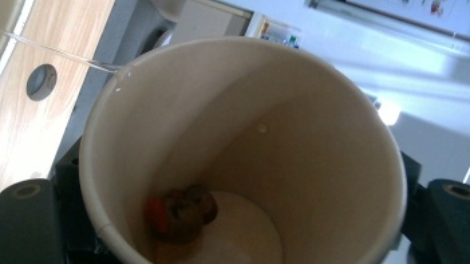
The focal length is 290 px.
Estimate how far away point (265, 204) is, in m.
0.14
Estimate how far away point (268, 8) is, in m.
1.41
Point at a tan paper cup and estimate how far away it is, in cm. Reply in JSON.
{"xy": [228, 114], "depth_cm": 12.2}
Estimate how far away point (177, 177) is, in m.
0.14
